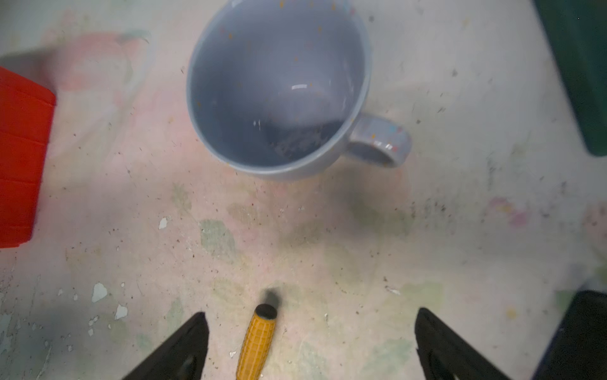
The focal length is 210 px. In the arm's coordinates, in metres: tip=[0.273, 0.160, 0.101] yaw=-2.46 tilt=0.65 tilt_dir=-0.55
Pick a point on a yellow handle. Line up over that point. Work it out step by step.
Yellow handle: at (260, 333)
Where the gripper would land: (331, 275)
Offset right in the picture ~ -0.054 m
Offset up in the picture ~ -0.039 m
Picture right, in the arm's axes = (cos(yaw), sin(yaw)) = (cos(-2.46), sin(-2.46)) = (-0.777, -0.630)
Picture up, in the arm's axes = (-sin(yaw), cos(yaw)) = (0.630, -0.777)
Move = offset right * picture right + offset up * picture up = -0.054 * (-0.777, -0.630) + (-0.039) * (0.630, -0.777) = (0.017, 0.064) m
New position = tip + move = (0.273, 0.160) + (0.017, 0.064) = (0.290, 0.224) m
Distance to move = sqrt(0.017**2 + 0.064**2) = 0.066 m
Lined up already (within 0.02 m)? 0.066 >= 0.02, so no
